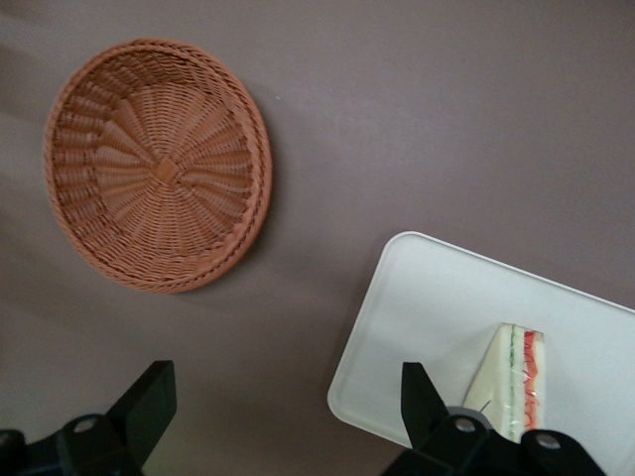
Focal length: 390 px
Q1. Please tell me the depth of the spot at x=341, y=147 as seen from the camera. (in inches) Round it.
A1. 18

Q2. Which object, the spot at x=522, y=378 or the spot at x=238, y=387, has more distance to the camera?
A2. spot at x=238, y=387

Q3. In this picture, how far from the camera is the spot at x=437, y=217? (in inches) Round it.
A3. 18

